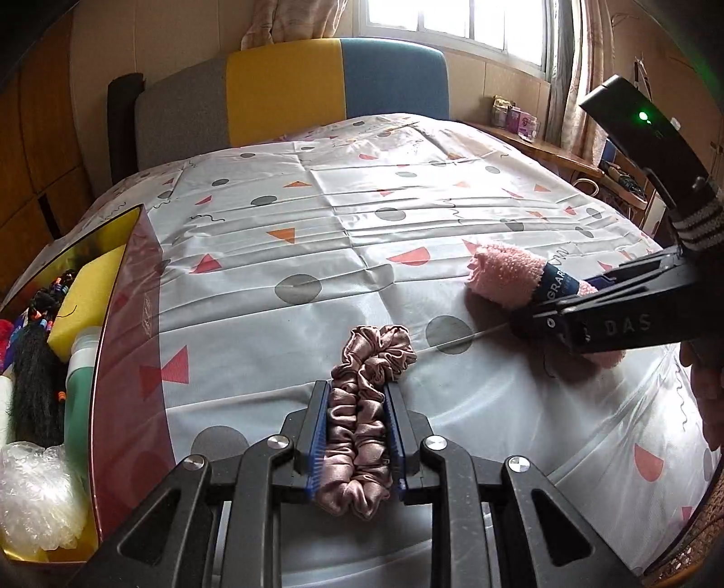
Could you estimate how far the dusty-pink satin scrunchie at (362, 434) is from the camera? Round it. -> 9 centimeters.
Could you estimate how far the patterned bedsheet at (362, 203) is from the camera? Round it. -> 28 centimeters.
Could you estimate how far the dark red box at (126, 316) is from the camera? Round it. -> 10 centimeters.
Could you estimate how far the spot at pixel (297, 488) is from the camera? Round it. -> 6 centimeters.
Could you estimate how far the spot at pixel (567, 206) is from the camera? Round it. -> 33 centimeters.
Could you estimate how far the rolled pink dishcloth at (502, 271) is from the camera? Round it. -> 16 centimeters.
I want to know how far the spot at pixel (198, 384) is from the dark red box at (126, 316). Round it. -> 5 centimeters.
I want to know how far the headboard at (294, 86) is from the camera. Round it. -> 63 centimeters.
